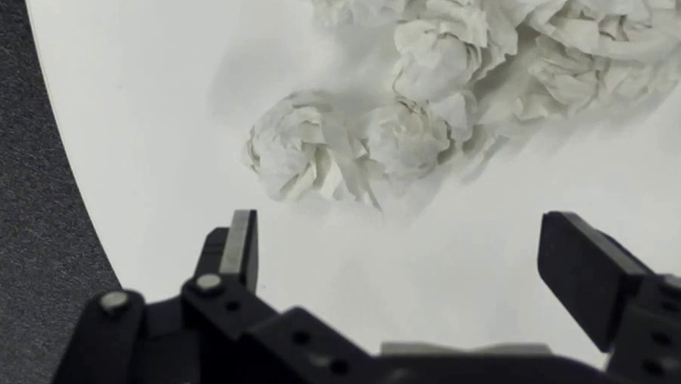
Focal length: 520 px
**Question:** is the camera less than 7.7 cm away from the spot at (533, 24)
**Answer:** No

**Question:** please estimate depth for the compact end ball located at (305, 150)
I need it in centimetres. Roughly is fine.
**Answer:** 22

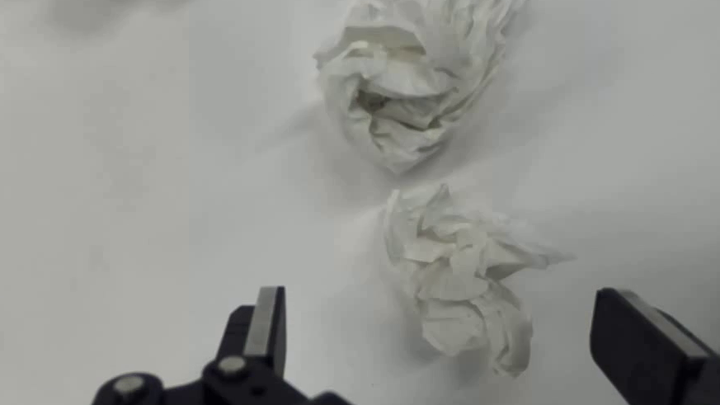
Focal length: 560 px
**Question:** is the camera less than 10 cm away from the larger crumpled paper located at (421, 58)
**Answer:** No

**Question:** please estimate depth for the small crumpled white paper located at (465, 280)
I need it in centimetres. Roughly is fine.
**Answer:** 18

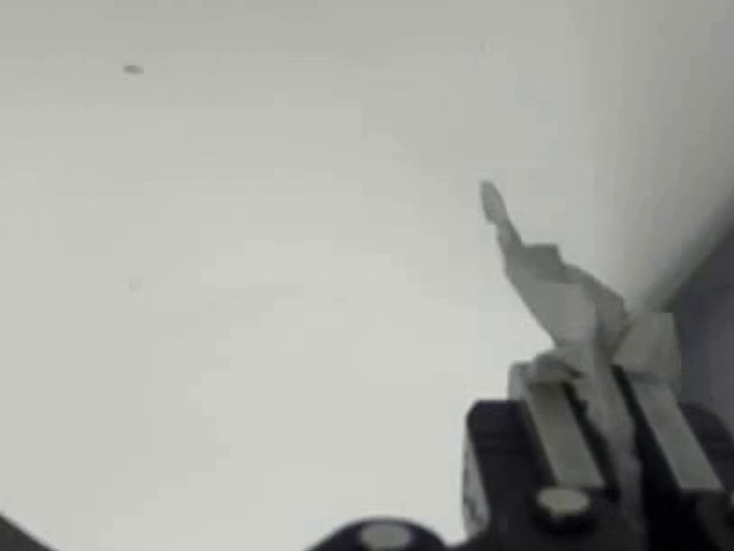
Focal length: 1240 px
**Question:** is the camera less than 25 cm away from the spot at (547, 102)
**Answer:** No

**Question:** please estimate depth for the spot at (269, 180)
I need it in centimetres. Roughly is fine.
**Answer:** 54

